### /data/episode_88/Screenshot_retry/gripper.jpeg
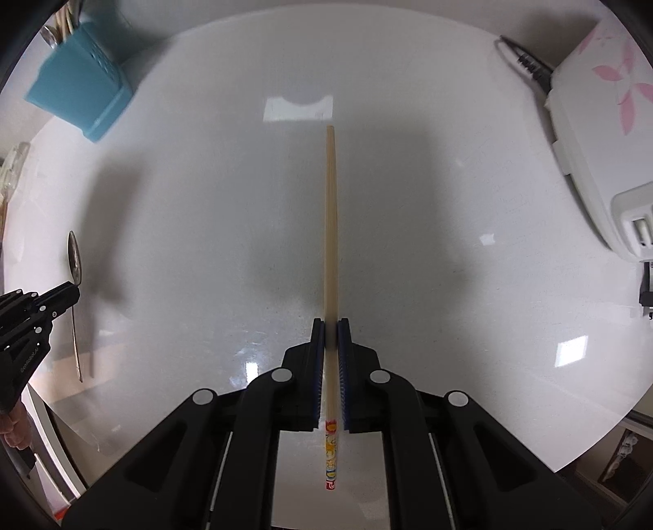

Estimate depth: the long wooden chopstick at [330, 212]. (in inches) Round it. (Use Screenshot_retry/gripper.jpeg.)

Around 6 inches

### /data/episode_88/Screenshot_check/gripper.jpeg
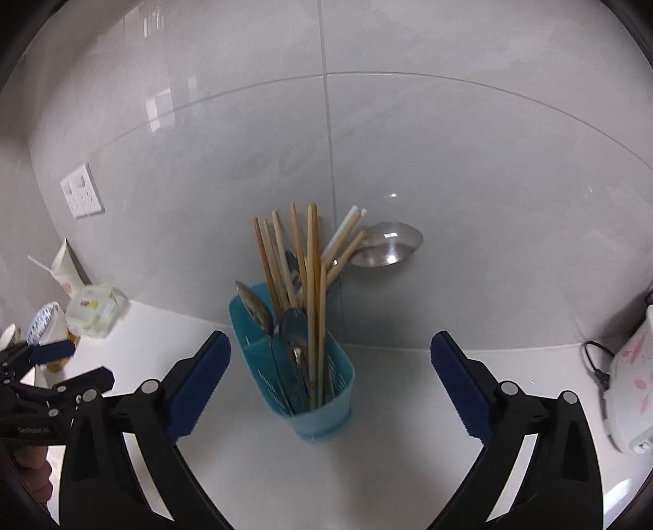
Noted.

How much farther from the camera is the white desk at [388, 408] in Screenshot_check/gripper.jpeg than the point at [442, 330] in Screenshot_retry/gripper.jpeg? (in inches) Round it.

6 inches

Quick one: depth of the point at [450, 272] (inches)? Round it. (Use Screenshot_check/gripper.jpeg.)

Around 9 inches

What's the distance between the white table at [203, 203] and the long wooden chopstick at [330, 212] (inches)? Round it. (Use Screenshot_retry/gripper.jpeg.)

Around 3 inches

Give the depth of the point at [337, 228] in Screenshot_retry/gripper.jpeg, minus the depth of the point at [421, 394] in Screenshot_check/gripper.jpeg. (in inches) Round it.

-6 inches

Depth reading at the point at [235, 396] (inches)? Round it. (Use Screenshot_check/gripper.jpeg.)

Around 12 inches

